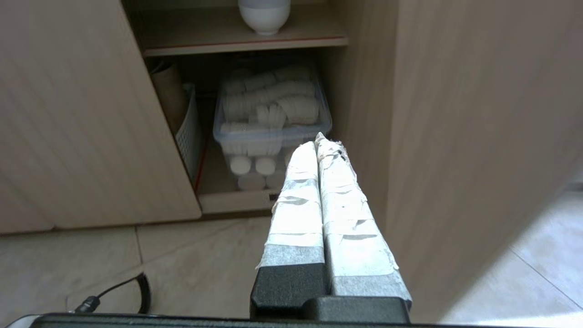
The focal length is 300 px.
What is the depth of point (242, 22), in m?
0.715
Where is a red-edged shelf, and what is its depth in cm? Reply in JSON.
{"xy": [246, 43], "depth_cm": 62.6}
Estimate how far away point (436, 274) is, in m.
0.397
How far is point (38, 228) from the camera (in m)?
0.820
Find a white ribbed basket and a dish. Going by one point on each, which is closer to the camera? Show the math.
White ribbed basket: pixel (190, 132), depth ≈ 86.7 cm
Dish: pixel (264, 16), depth ≈ 60.8 cm
Depths: 60.8 < 86.7
Closer: dish
